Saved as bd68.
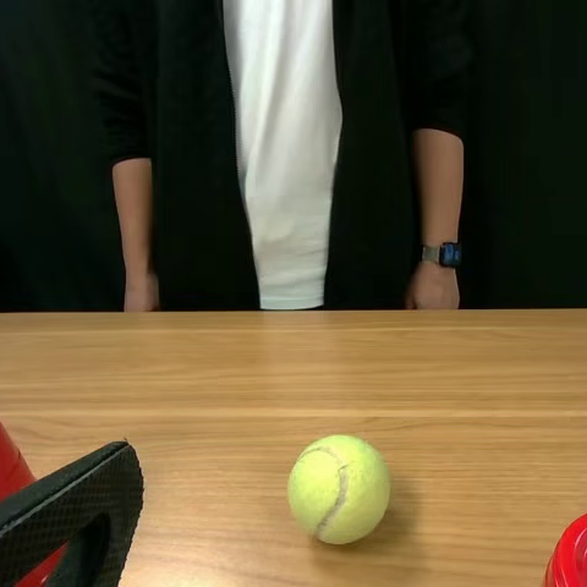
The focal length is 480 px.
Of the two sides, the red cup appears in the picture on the left.
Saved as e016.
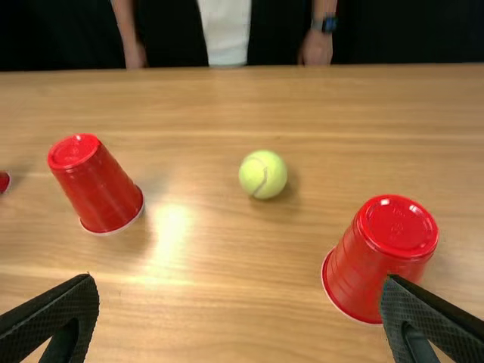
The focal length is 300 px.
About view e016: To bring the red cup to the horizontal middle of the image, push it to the left.
